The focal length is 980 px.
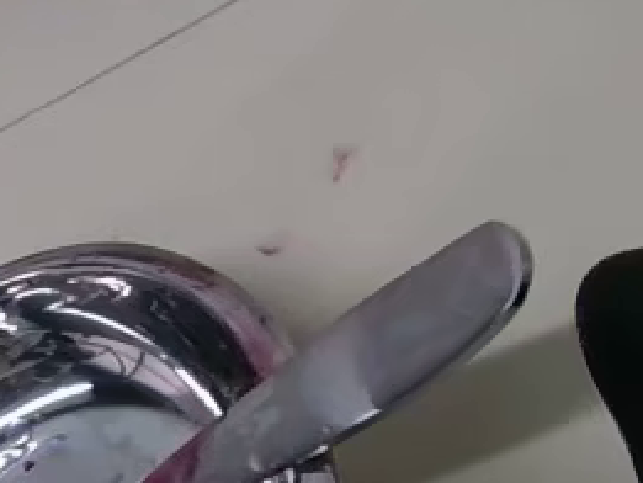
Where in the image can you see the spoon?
(250,437)

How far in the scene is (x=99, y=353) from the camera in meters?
0.169

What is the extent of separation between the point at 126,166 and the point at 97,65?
0.053 m

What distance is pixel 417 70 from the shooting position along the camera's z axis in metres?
0.200

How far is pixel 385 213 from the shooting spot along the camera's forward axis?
18.0cm

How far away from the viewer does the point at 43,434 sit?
177mm

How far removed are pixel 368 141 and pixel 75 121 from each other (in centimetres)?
10.0

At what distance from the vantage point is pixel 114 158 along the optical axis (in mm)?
236

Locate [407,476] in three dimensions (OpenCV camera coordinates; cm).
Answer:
(1.2, 3.4, 14.4)

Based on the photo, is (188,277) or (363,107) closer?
(188,277)

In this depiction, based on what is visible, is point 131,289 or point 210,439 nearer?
point 210,439

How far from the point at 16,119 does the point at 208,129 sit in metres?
0.082

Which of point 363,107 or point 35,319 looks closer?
point 35,319

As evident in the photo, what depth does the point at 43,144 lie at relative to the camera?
258 millimetres

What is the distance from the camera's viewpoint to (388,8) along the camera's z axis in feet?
0.716

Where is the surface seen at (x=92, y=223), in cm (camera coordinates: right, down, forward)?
(-5.4, -0.4, 22.4)

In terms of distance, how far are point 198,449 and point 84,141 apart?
0.437 feet

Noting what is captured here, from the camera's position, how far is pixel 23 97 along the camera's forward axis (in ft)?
0.923
